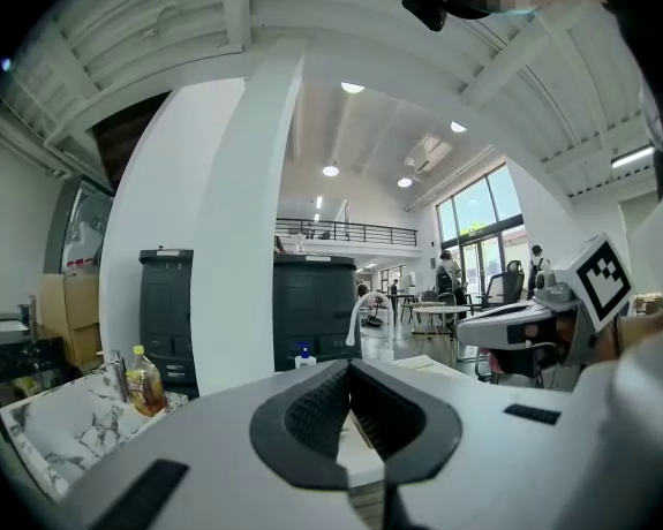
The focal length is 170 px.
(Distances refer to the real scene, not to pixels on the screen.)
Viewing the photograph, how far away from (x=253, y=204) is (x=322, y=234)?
5.816 meters

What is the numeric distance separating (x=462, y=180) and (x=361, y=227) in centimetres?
383.4

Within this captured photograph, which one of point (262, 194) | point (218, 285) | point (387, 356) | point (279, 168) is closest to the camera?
point (218, 285)

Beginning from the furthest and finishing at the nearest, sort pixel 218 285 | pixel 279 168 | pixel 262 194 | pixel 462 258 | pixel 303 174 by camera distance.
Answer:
pixel 303 174 > pixel 462 258 > pixel 279 168 > pixel 262 194 > pixel 218 285

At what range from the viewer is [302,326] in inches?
33.88

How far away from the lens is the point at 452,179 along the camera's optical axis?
461.2cm

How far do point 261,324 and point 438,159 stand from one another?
673.3 cm

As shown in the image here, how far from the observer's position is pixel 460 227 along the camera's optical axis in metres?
4.987

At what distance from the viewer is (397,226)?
21.260ft

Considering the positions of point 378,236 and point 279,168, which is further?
point 378,236

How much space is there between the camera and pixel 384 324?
3855 mm

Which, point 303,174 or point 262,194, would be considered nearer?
point 262,194

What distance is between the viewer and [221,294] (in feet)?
1.493

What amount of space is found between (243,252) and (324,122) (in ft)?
17.903

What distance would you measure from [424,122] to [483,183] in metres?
2.550

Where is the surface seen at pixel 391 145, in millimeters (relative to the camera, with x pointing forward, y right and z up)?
(4629, 1794, 3730)

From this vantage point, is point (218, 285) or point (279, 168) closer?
point (218, 285)

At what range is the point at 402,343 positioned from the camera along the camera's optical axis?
2.578 meters

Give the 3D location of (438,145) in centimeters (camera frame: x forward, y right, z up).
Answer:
(418.8, 320.2, 371.3)

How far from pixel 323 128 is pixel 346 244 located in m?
3.828

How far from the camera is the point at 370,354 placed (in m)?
2.233

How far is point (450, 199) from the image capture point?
5.308 meters

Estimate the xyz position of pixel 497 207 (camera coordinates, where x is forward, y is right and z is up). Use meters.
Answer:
(3.582, 4.631, 1.678)
